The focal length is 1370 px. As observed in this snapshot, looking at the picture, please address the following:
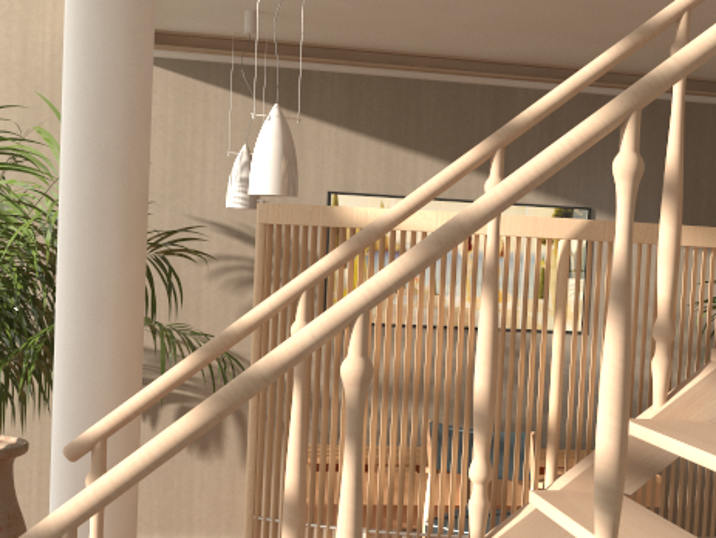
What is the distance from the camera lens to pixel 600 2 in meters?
4.97

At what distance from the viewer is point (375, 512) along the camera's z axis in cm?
614

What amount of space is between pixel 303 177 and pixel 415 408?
3.45m

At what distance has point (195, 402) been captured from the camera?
6582 mm

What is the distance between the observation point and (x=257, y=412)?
11.3 ft

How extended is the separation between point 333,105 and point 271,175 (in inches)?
109

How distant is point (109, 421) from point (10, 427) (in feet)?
12.1

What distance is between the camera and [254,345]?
343 centimetres

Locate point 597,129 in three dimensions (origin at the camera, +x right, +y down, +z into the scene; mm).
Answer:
(375, -220, 2140)

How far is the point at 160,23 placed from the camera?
20.4 ft

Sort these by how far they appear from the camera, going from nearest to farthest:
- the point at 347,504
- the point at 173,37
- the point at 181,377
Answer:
the point at 347,504, the point at 181,377, the point at 173,37

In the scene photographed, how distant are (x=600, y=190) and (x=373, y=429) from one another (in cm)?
378

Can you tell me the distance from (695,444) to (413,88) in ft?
13.7

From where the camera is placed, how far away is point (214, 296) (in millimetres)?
6582

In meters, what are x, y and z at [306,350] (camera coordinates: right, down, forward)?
(-0.08, 0.12, 2.09)

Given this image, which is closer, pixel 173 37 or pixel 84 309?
pixel 84 309

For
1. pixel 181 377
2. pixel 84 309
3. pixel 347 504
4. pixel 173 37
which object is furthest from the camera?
pixel 173 37

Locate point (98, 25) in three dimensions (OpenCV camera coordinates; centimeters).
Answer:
(-58, -54, 320)

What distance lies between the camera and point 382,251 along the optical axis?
10.8 ft

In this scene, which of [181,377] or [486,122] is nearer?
[181,377]

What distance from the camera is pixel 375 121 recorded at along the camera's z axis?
667cm

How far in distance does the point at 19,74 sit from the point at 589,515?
14.4 ft

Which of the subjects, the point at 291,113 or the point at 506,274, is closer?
the point at 506,274
